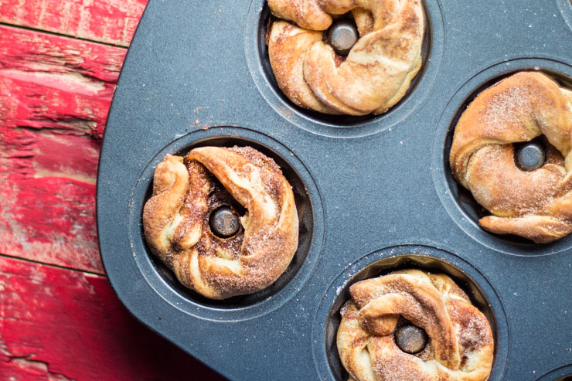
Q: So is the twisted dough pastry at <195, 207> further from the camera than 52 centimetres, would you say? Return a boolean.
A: False
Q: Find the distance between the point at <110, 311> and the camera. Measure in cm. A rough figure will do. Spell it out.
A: Forty-three centimetres
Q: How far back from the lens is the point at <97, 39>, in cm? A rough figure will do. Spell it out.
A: Forty-three centimetres
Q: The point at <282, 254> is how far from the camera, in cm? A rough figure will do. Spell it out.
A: Thirty-seven centimetres
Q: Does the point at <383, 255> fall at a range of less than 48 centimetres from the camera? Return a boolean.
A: True
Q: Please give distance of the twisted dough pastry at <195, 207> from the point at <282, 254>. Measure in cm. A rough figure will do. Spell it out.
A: Five centimetres
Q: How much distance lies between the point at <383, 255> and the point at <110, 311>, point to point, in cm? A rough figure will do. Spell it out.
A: Sixteen centimetres
